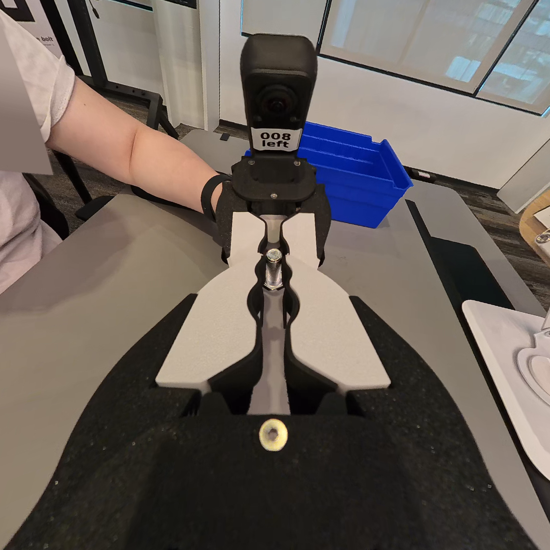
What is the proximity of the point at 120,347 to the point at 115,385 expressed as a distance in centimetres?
22.1

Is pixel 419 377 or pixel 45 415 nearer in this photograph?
pixel 419 377

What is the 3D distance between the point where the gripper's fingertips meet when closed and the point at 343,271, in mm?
253

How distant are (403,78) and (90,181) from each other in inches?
110.82

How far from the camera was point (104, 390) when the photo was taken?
0.060 metres

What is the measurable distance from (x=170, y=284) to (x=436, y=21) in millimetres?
3046

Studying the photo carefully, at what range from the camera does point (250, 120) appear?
0.543 ft

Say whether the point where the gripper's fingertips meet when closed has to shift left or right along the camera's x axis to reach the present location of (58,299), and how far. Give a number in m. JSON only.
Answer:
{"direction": "left", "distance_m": 0.246}

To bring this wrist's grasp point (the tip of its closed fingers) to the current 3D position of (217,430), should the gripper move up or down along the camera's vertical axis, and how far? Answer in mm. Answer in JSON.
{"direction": "down", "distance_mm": 43}

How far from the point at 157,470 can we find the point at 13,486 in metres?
0.238

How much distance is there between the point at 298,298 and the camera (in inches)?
3.65

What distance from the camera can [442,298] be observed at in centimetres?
36.9

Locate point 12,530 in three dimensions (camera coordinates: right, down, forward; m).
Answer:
(-0.176, 0.171, 0.155)

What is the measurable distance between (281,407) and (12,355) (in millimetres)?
262

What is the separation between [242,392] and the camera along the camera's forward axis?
74 mm

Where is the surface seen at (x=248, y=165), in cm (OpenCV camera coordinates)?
(-2.3, -9.6, 20.2)

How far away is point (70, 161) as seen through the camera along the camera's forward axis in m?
0.680

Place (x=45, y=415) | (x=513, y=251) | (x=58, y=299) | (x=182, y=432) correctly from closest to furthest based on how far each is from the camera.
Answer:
1. (x=182, y=432)
2. (x=45, y=415)
3. (x=58, y=299)
4. (x=513, y=251)

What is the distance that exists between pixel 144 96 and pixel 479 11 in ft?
8.801

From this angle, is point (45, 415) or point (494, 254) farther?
point (494, 254)

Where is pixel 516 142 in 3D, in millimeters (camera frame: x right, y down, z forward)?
(2504, -1374, 2388)

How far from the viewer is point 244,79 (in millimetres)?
133

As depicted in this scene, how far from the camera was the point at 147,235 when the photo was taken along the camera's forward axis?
0.350m

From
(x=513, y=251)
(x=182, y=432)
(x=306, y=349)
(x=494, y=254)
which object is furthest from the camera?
(x=513, y=251)

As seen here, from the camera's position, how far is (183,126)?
2.397 meters

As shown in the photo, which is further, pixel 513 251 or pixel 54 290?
pixel 513 251

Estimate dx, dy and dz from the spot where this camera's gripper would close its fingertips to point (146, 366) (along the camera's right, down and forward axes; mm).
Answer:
(-36, 36, -77)
